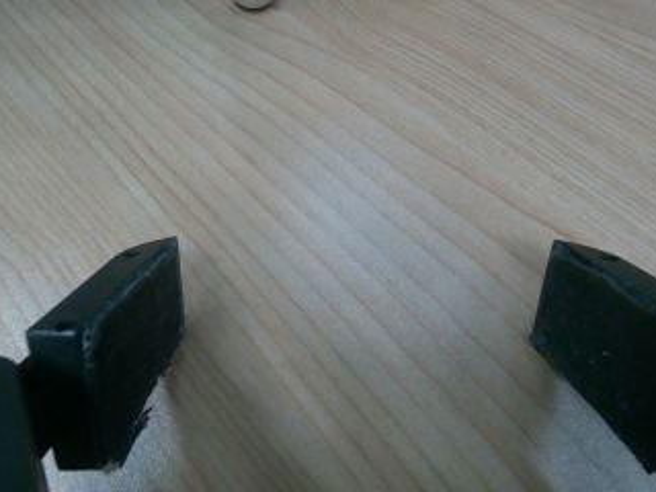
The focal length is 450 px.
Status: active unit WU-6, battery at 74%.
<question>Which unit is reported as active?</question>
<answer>WU-6</answer>
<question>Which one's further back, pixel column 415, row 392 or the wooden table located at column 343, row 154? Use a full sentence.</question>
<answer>Out of pixel column 415, row 392 and the wooden table located at column 343, row 154, the one further from the camera is the wooden table located at column 343, row 154.</answer>
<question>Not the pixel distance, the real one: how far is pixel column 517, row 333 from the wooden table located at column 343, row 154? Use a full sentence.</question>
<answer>A string stretched from pixel column 517, row 333 to the wooden table located at column 343, row 154 would measure 6.4 centimetres.</answer>
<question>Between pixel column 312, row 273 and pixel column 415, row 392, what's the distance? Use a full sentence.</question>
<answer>The direct distance between pixel column 312, row 273 and pixel column 415, row 392 works out to 3.5 centimetres.</answer>
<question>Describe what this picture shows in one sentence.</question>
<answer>A light wood-grain surface seen from close up, with a dark gripper finger on each side and a small part of a round object at the top edge.</answer>
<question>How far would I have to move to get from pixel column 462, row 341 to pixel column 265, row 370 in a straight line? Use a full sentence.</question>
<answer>The straight-line distance between pixel column 462, row 341 and pixel column 265, row 370 is 4.4 centimetres.</answer>
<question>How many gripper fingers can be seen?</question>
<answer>Two</answer>
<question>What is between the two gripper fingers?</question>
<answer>Only the bare wood-grain surface</answer>
